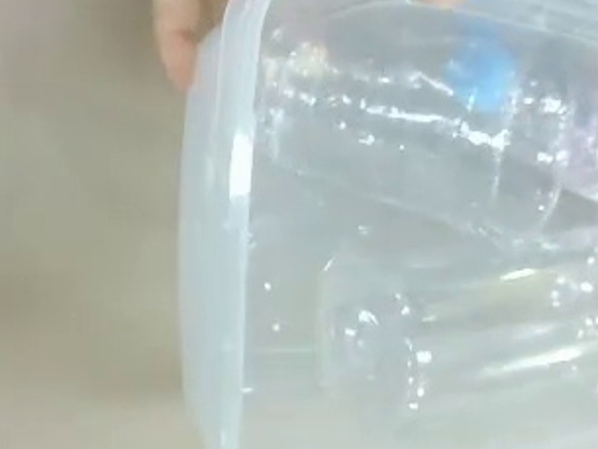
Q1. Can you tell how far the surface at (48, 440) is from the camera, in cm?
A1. Approximately 36.5 centimeters.

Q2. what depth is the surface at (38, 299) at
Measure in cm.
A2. Approximately 35.5 centimeters.

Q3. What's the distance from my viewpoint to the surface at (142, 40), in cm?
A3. Approximately 36.6 centimeters.

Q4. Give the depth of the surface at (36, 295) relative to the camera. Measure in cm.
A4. Approximately 35.5 centimeters.

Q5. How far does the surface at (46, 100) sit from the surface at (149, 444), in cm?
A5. Approximately 20.3 centimeters.

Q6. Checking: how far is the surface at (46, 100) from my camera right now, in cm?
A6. Approximately 34.7 centimeters.

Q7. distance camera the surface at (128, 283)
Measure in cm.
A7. Approximately 37.7 centimeters.

